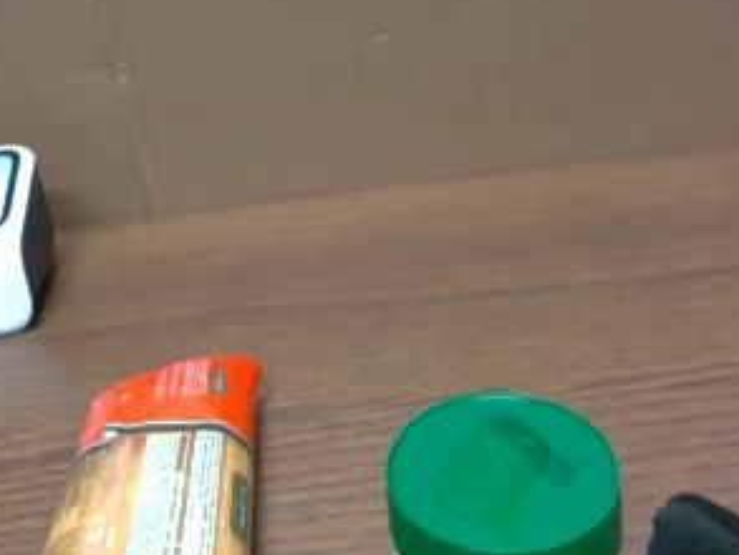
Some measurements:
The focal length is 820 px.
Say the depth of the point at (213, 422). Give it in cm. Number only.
35.5
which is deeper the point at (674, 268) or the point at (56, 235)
point at (56, 235)
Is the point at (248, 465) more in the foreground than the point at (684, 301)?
yes
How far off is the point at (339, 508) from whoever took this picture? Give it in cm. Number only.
35.4
